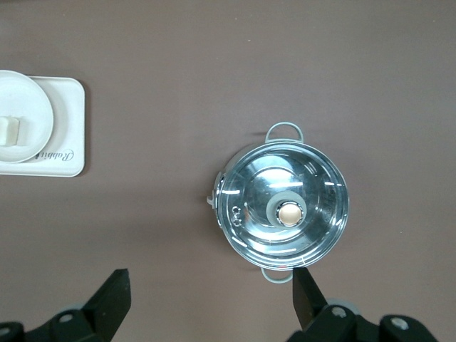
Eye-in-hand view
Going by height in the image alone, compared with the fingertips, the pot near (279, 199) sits higher.
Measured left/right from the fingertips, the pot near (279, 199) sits 9.8 centimeters to the right.
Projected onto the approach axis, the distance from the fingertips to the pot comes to 30.3 centimeters.
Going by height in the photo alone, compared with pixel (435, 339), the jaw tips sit higher.
